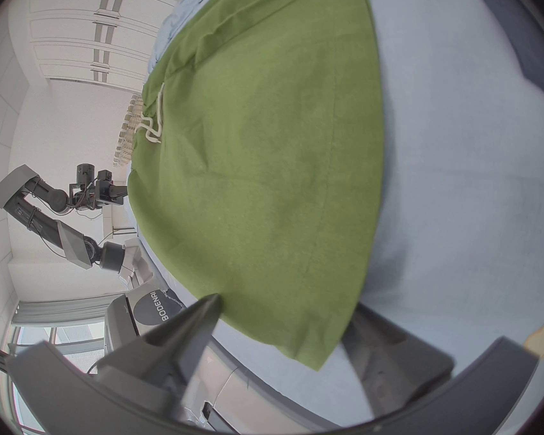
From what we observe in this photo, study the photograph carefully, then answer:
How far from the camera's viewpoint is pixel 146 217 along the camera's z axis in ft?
0.560

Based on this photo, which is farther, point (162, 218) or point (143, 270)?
point (143, 270)

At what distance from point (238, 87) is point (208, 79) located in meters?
0.061

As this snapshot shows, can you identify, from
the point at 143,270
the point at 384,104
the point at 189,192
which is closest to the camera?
the point at 384,104

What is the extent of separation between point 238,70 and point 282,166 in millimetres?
92

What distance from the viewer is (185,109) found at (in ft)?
0.467

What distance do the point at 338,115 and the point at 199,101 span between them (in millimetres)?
143

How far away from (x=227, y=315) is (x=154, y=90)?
0.361 metres

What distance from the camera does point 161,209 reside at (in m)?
0.181

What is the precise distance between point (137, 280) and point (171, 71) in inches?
16.28

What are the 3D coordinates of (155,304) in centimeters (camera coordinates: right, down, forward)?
(-16.8, 12.7, 19.1)

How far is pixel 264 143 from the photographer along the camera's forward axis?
3.43 inches

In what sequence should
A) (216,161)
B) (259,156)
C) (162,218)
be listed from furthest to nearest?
(162,218) > (216,161) > (259,156)

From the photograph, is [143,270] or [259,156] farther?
[143,270]

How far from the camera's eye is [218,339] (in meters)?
0.141

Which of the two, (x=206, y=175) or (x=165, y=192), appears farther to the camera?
(x=165, y=192)

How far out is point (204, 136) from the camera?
4.90 inches

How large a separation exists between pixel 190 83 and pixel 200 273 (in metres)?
0.215

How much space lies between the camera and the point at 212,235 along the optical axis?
4.92 inches

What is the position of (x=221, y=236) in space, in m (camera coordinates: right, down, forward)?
(-0.038, 0.015, 0.121)

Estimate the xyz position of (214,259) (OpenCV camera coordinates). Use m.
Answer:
(-0.043, 0.031, 0.118)

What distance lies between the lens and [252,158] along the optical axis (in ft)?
0.304

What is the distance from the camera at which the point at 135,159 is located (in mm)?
246
